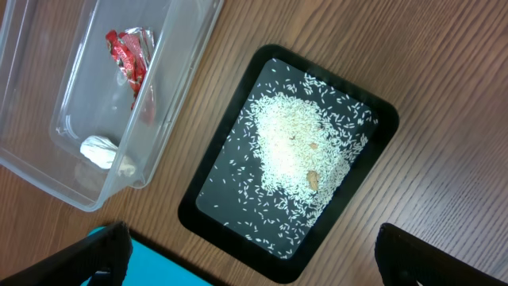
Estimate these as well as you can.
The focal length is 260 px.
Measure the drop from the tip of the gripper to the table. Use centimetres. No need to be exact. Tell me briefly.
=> The drop is 27 cm.
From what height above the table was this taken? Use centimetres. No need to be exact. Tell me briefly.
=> The camera is at 35 cm.
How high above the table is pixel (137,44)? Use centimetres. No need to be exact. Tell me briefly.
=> It's 3 cm up.
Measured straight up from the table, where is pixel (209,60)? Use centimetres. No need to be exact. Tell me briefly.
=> It's 0 cm up.
